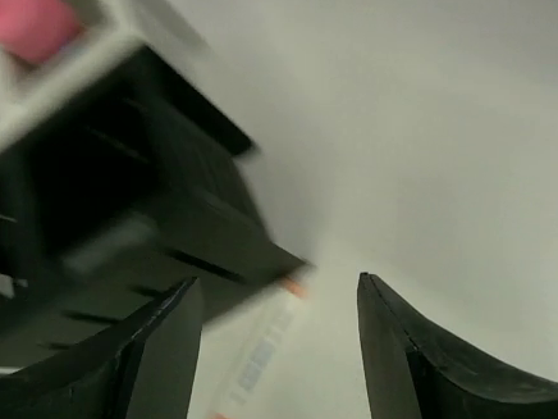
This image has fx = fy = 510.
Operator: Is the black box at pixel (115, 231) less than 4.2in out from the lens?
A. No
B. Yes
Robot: A.
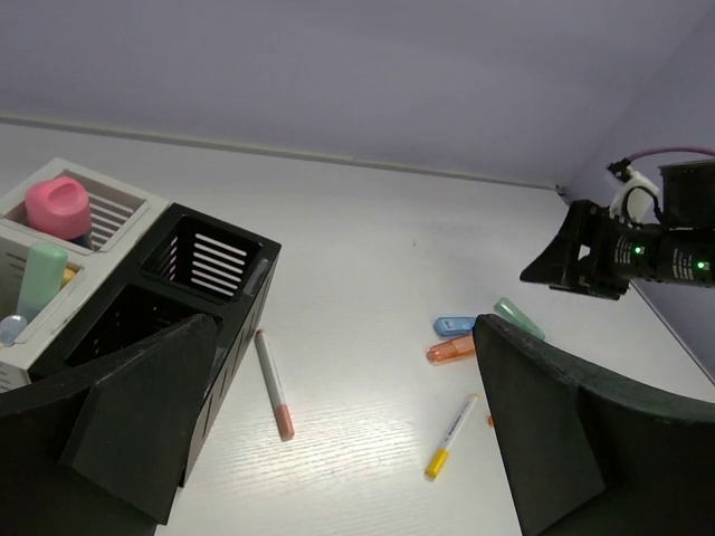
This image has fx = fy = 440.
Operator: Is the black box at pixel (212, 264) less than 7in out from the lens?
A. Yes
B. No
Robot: B.
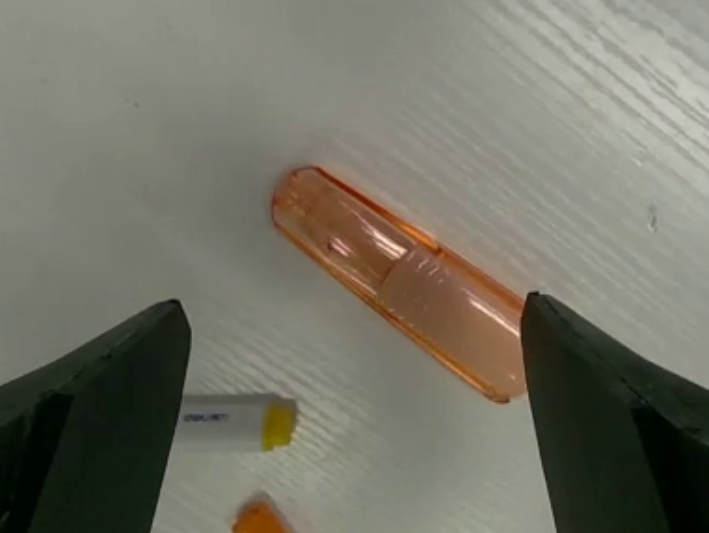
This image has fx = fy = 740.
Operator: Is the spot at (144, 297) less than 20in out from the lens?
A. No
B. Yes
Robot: B.
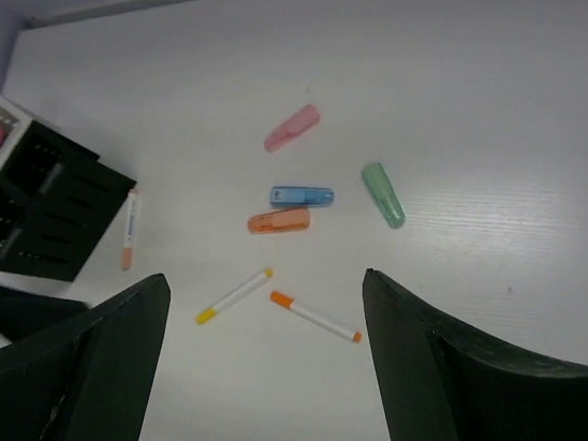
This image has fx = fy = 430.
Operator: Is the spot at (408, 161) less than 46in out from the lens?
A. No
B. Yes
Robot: B.
